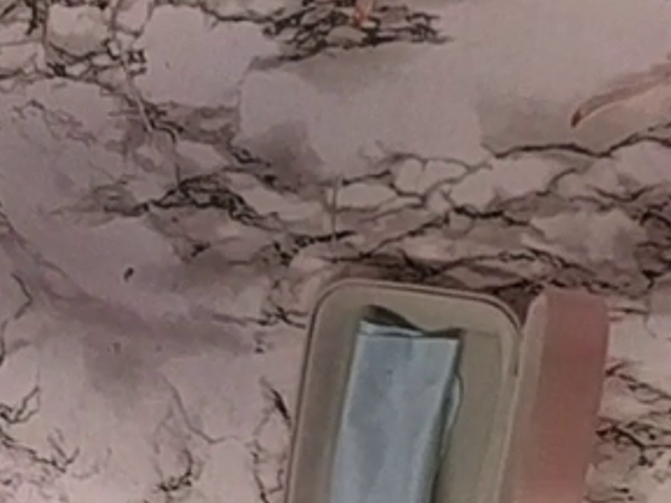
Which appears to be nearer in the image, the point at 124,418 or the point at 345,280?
the point at 345,280

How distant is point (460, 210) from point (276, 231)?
65 mm

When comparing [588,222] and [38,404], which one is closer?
[588,222]

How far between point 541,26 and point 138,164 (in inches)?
6.26

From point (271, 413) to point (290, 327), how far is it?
30mm

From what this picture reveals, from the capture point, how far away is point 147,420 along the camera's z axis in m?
0.288

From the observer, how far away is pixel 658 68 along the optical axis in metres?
0.241

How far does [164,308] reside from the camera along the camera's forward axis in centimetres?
29.2

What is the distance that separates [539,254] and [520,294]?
0.014 metres

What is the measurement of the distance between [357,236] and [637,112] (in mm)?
100

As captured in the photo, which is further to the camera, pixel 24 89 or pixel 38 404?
pixel 24 89

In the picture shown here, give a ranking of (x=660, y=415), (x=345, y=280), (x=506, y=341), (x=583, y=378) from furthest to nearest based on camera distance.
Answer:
(x=345, y=280) > (x=506, y=341) > (x=660, y=415) > (x=583, y=378)

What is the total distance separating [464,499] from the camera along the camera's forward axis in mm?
241

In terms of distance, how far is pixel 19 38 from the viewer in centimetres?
34.4

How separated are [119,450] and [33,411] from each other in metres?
0.046

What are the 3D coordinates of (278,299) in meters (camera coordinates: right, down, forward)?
(-0.020, 0.016, 0.276)

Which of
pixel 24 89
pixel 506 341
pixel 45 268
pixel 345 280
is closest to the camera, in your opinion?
pixel 506 341

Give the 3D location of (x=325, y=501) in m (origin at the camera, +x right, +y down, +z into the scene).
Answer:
(-0.005, 0.083, 0.259)

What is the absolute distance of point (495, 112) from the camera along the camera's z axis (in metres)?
0.258

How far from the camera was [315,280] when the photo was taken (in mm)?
272

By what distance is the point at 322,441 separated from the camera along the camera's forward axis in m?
0.262

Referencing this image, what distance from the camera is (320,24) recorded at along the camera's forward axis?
11.30 inches

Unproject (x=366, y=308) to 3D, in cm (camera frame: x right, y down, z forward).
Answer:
(1.0, 1.9, 26.4)
